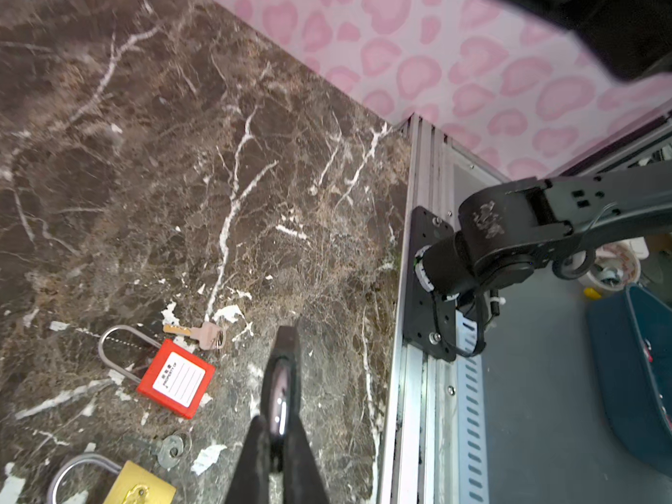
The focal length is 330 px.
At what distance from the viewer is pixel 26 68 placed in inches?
10.39

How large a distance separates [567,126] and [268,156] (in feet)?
1.735

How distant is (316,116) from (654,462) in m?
0.619

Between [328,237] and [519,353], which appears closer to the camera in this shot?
[328,237]

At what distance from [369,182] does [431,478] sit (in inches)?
13.13

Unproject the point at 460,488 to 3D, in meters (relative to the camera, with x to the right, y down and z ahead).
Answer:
(0.117, 0.218, 0.356)

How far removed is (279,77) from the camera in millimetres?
469

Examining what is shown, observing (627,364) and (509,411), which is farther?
(627,364)

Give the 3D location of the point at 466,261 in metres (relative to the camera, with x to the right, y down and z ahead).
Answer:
(0.135, 0.010, 0.387)

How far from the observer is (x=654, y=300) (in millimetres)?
634

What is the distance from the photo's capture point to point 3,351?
18.6cm

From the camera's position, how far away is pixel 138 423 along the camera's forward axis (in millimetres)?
218

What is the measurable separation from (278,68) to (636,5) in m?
0.442

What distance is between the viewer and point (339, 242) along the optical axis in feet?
1.323

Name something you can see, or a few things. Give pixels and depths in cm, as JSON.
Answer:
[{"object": "silver key", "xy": [171, 450], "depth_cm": 22.3}, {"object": "copper-coloured key", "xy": [204, 335], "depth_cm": 26.5}, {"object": "small black block", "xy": [281, 375], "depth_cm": 10.2}]

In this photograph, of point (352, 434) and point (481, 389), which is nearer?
point (352, 434)

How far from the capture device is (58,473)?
174 mm

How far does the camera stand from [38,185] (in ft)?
0.768
